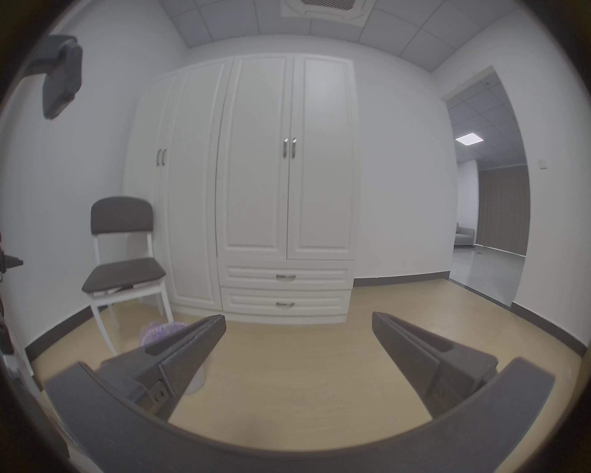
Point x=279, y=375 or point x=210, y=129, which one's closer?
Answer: point x=279, y=375
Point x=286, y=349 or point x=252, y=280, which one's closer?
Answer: point x=286, y=349
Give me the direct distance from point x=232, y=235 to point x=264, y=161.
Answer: 435 millimetres
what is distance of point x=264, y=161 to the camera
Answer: 793 millimetres
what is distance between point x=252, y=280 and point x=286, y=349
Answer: 420 millimetres
